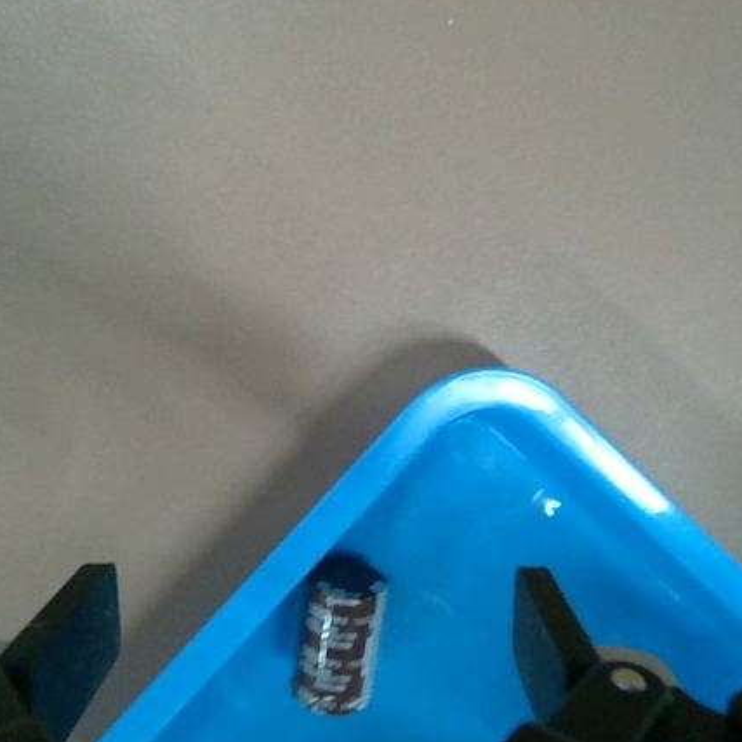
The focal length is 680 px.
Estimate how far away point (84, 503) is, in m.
0.243
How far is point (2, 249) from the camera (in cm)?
22.5
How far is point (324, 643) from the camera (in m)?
0.232
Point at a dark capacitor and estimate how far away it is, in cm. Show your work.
Position in the image: (344, 636)
Edges: (328, 715), (352, 557)
Size in pixels = √((352 - 328)² + (715 - 557)²) = 160 px
Real size ≈ 5.4 cm
Depth = focal length × real size / size in pixels = 680 × 5.4 / 160 = 23.0 cm
